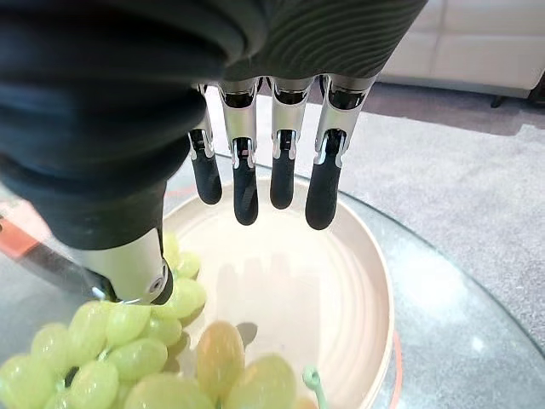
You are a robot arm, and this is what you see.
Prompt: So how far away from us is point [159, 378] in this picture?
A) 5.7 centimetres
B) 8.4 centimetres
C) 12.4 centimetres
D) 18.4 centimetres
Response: C) 12.4 centimetres

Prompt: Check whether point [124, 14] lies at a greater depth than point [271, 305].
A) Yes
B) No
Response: B) No

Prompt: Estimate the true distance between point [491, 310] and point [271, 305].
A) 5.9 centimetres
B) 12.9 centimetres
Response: B) 12.9 centimetres

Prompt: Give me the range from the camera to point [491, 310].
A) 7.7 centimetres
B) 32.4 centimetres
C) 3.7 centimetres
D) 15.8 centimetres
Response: D) 15.8 centimetres

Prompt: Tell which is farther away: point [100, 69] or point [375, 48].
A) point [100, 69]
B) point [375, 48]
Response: B) point [375, 48]

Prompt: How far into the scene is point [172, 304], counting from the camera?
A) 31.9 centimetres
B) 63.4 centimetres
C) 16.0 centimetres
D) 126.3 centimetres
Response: C) 16.0 centimetres

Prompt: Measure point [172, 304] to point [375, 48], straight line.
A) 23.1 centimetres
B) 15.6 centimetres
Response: B) 15.6 centimetres

